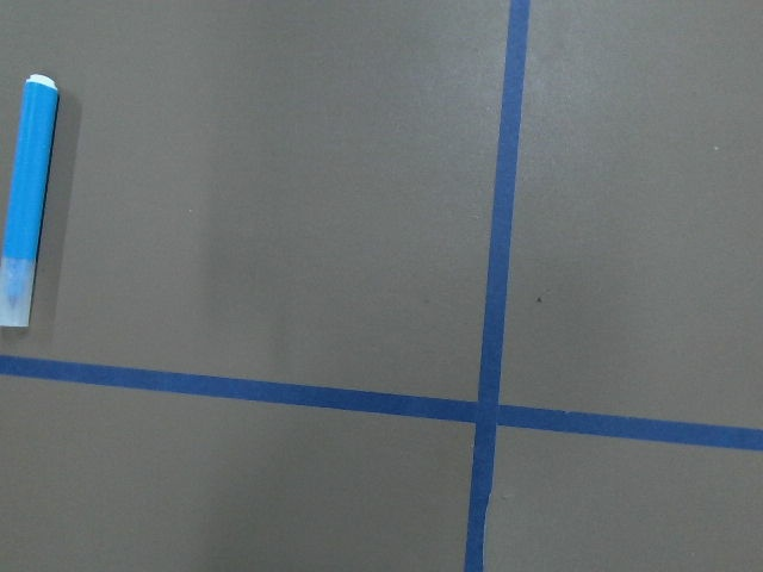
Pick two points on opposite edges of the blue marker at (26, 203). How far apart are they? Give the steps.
Real size ≈ 13.3 cm
Endpoints: (10, 325), (43, 76)
Apparent size = √((43 - 10)² + (325 - 76)²) = 251 px
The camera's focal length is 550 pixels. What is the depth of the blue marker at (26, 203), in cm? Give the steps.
Depth = focal length × real size / apparent size = 550 × 13.3 / 251 = 29.1 cm
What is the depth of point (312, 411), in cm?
27.4
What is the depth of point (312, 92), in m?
0.29
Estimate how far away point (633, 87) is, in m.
0.28
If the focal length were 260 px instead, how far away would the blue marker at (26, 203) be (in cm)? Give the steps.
Depth = focal length × real size / apparent size = 260 × 13.3 / 251 = 13.8 cm
